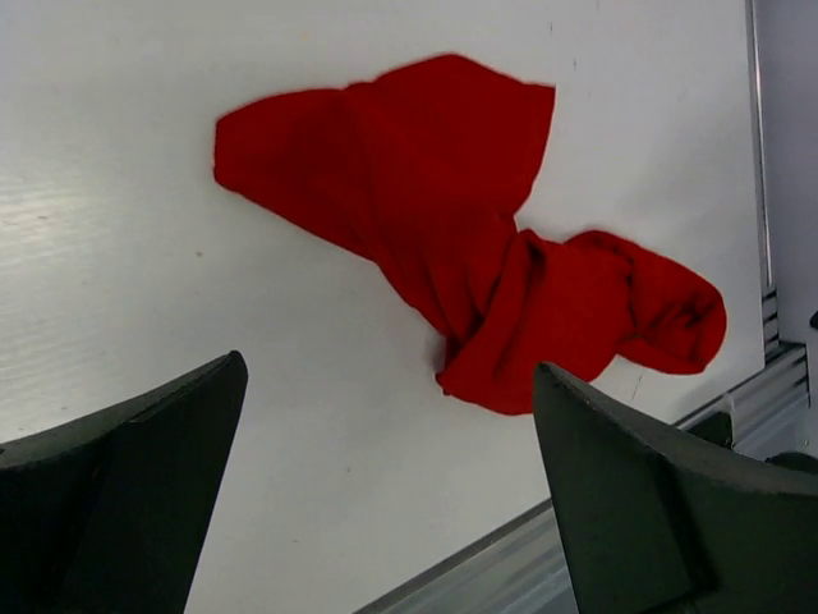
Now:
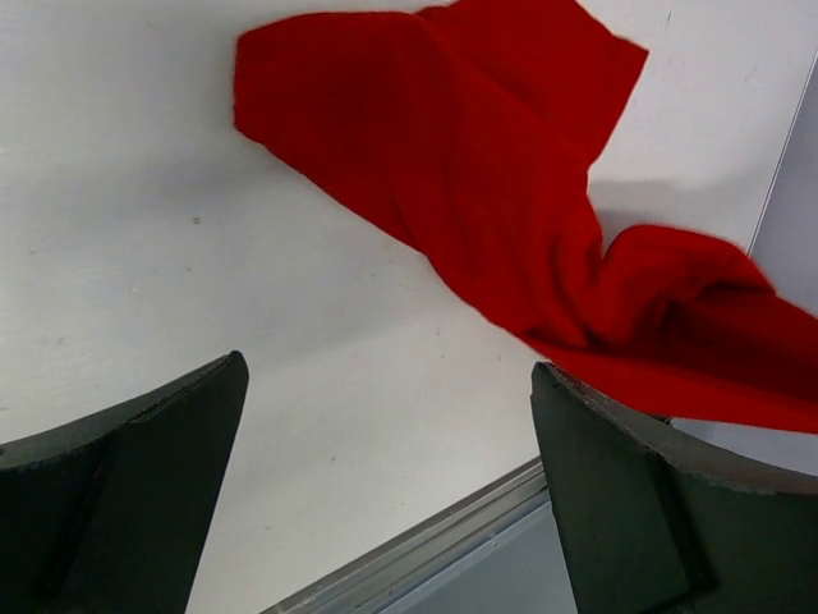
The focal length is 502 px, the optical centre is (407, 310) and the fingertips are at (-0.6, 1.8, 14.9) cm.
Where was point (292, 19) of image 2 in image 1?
[254, 104]
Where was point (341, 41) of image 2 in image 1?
[288, 112]
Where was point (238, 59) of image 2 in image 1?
[217, 136]
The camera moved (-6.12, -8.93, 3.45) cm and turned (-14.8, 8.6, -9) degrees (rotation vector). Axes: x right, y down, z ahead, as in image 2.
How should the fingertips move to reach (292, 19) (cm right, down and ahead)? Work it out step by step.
In image 1: (254, 104)
Lens distortion: small
With the camera's turn undone = (254, 104) rotated by (14.8, -8.6, 9) degrees = (187, -125)
Shift in y = -125 - 19 = -144 px
Pixels from centre = -125 - 310 = -435 px
Depth = (focal length * move down - pixels from centre * move ahead) / shift = (502 * (-8.93) - (-435) * 3.45) / (-144) = (-4482.86 - (-1500.75)) / (-144) = -2982.11 / (-144) = 20.7 cm
Right of the camera = (x - centre x) * depth / focal length = (292 - 407) * 20.7 / 502 = -4.7 cm
Down from the camera = (y - centre y) * depth / focal length = (19 - 310) * 20.7 / 502 = -12.0 cm
From the fingertips = (right, down, depth) - fingertips = (-4.7, -12.0, 20.7) - (-0.6, 1.8, 14.9) = (-4.1, -13.8, 5.8) cm
Would the fingertips close on that exact spot? no
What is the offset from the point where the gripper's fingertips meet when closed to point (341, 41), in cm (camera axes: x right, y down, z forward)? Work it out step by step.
In image 1: (288, 112)
Lens distortion: small
With the camera's turn undone = (288, 112) rotated by (14.8, -8.6, 9) degrees = (229, -102)
Shift in y = -102 - 41 = -143 px
Pixels from centre = -102 - 310 = -412 px
Depth = (focal length * move down - pixels from centre * move ahead) / shift = (502 * (-8.93) - (-412) * 3.45) / (-143) = (-4482.86 - (-1421.4)) / (-143) = -3061.46 / (-143) = 21.4 cm
Right of the camera = (x - centre x) * depth / focal length = (341 - 407) * 21.4 / 502 = -2.8 cm
Down from the camera = (y - centre y) * depth / focal length = (41 - 310) * 21.4 / 502 = -11.5 cm
From the fingertips = (right, down, depth) - fingertips = (-2.8, -11.5, 21.4) - (-0.6, 1.8, 14.9) = (-2.2, -13.3, 6.5) cm
Would the fingertips close on that exact spot? no
